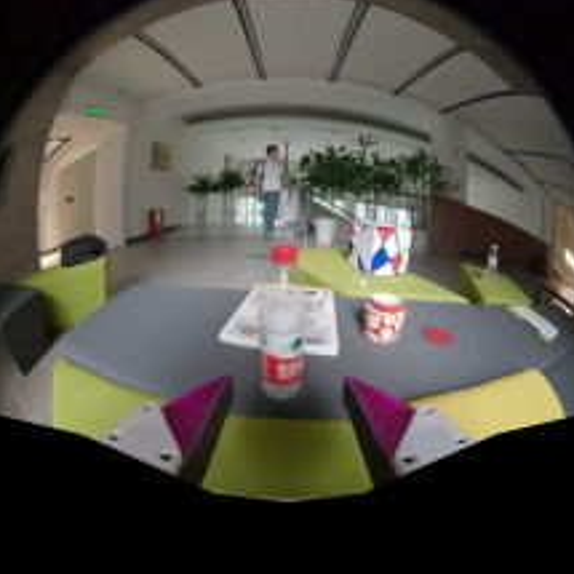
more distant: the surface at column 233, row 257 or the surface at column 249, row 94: the surface at column 249, row 94
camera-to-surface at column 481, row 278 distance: 108 centimeters
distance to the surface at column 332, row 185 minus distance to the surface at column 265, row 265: 77 centimeters
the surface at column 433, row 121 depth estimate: 316 centimeters
